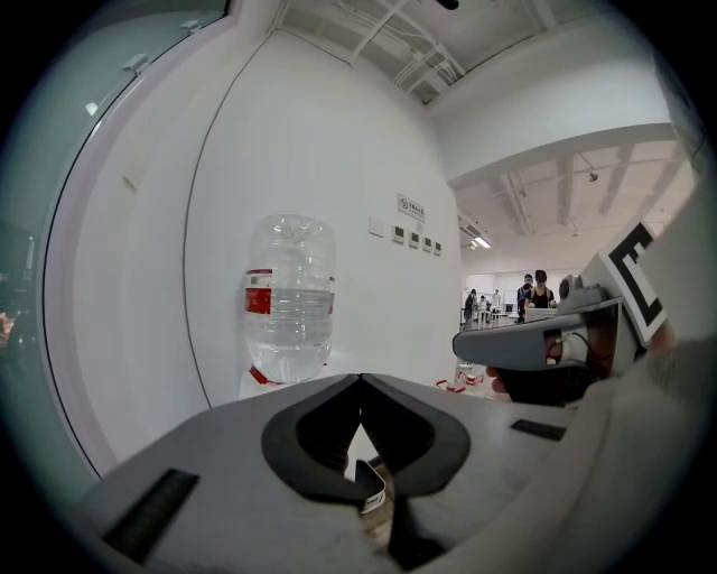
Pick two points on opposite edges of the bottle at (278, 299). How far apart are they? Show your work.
Physical size ≈ 22.6 cm
Opposite edges: (245, 298), (333, 302)
Apparent size = √((333 - 245)² + (302 - 298)²) = 88 px
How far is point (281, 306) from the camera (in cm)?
36.2
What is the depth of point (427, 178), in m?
1.157
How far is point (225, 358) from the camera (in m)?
0.446
